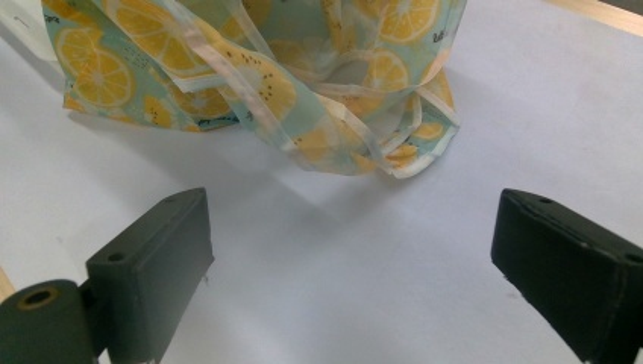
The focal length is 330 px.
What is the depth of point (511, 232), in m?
0.087
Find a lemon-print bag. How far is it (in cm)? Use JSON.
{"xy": [273, 79], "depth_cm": 12.2}
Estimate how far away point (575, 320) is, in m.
0.069
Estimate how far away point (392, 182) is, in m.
0.243
